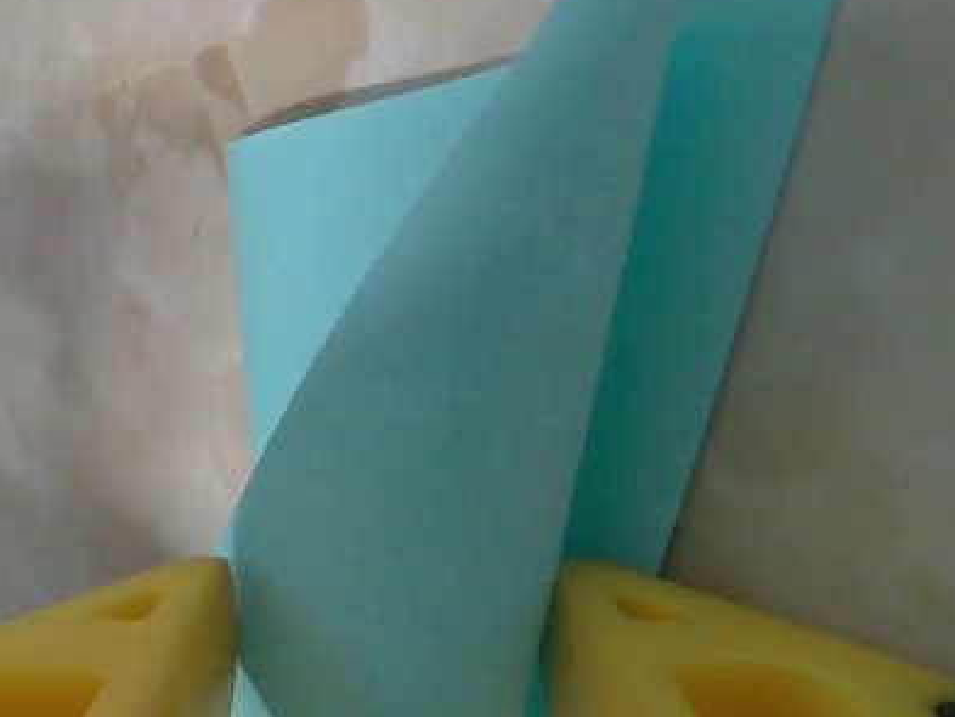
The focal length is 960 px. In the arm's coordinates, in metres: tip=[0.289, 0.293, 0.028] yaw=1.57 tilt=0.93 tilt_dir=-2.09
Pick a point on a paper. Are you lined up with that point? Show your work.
Paper: at (441, 236)
Where the gripper would land if lowered straight down: (390, 607)
Gap right in the picture ≈ 0.014 m
Gap up in the picture ≈ 0.037 m
Picture right, in the arm's axes = (cos(yaw), sin(yaw)) = (cos(1.57), sin(1.57)) = (0.001, 1.000)
Picture up, in the arm's axes = (-sin(yaw), cos(yaw)) = (-1.000, 0.001)
Move = gap right · picture right + gap up · picture up = 0.014 · (0.001, 1.000) + 0.037 · (-1.000, 0.001) = (-0.037, 0.014) m
Goal = tip + move = (0.289, 0.293) + (-0.037, 0.014) = (0.252, 0.307) m
Length of the move = √((-0.037)² + 0.014²) = 0.040 m
Lined up (within 0.02 m)? 0.040 ≥ 0.02, so no
